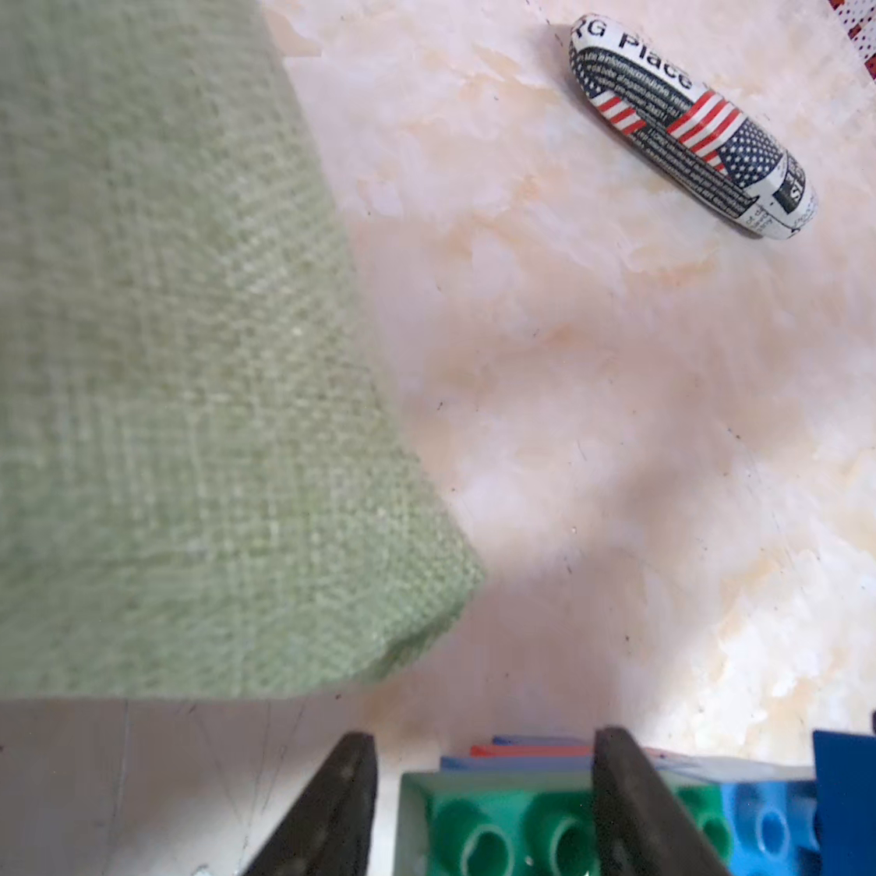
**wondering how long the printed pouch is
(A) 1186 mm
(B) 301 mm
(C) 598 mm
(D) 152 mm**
(D)

